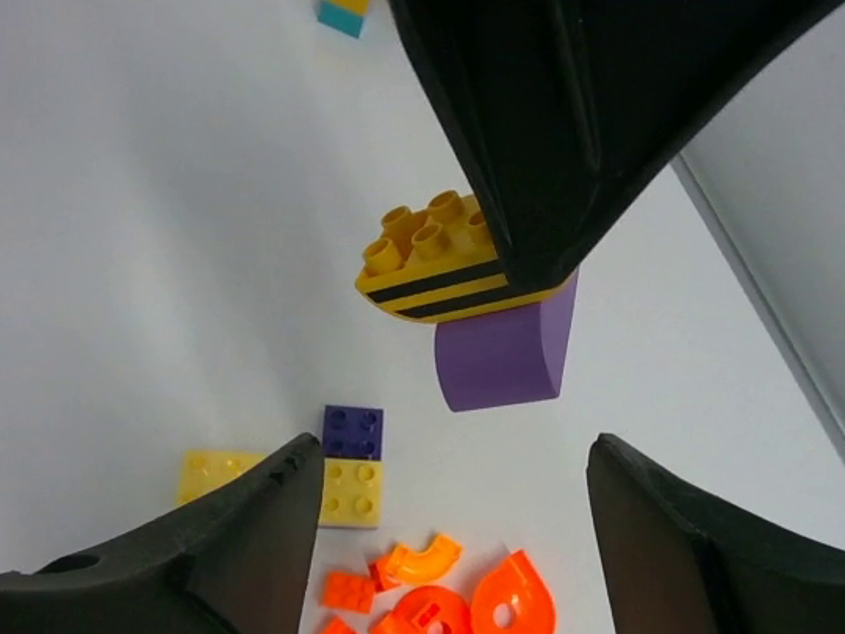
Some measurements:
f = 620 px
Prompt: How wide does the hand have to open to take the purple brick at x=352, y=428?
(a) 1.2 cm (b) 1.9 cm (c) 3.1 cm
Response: (c)

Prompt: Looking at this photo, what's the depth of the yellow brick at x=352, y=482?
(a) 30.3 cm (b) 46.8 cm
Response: (a)

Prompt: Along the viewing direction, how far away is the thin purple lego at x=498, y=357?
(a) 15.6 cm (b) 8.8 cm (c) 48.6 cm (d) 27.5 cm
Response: (a)

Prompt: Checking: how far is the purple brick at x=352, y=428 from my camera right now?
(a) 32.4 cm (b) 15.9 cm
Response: (a)

